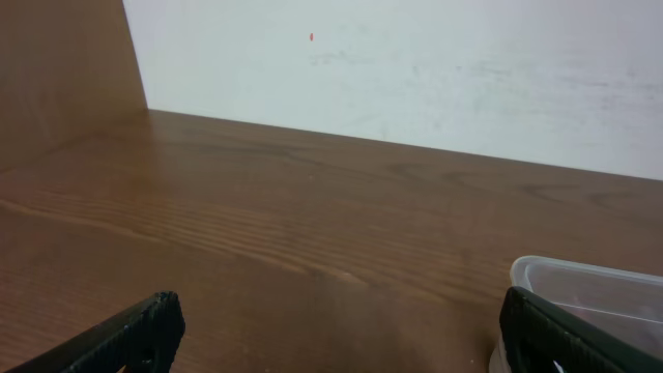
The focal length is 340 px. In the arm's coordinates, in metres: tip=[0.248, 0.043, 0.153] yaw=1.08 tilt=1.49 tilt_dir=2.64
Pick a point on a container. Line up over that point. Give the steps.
Container: at (613, 296)
Spot straight below the gripper: below the picture
Gap right in the picture: about 0.182 m
Gap up in the picture: about 0.079 m
Picture right, in the arm's axes = (cos(yaw), sin(yaw)) = (cos(1.08), sin(1.08)) = (0.471, 0.882)
Picture up, in the arm's axes = (-sin(yaw), cos(yaw)) = (-0.882, 0.471)
Move = gap right * picture right + gap up * picture up = 0.182 * (0.471, 0.882) + 0.079 * (-0.882, 0.471) = (0.016, 0.198) m
New position = tip + move = (0.248, 0.043) + (0.016, 0.198) = (0.264, 0.241) m
Length of the move = sqrt(0.016^2 + 0.198^2) = 0.199 m
Already lined up (within 0.02 m)? 0.199 >= 0.02, so no
